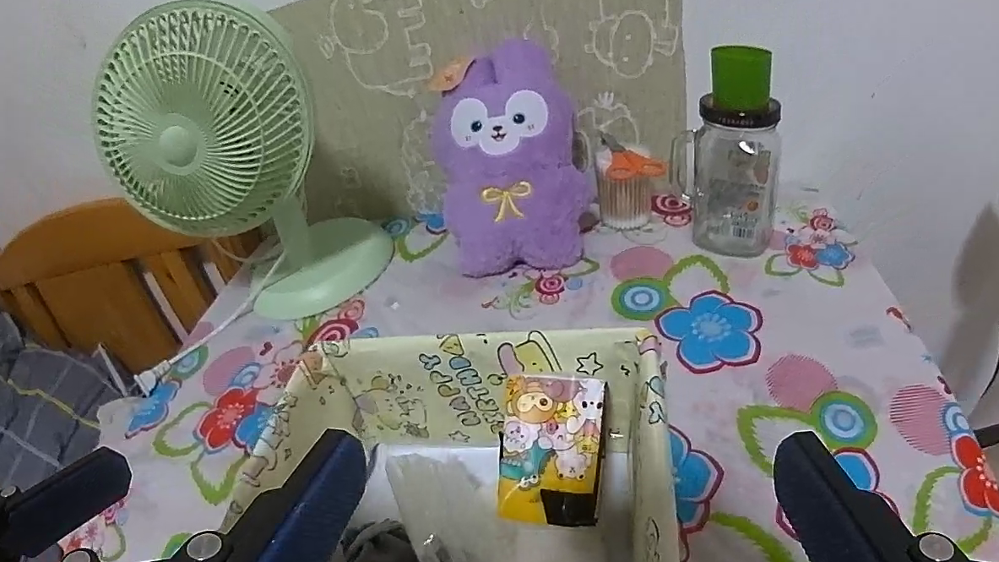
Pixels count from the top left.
<question>Shove the purple plush away from the green fan: does it go right or left in this picture?</question>
<answer>right</answer>
<question>When rendering a z-buffer whose values increase with distance from the camera, which has the smaller value, the purple plush or the green fan?</question>
<answer>the green fan</answer>
<question>Sweeping your eyes across this photo in one direction, from which side, right or left, should you start so that the purple plush is seen before the green fan?</question>
<answer>right</answer>
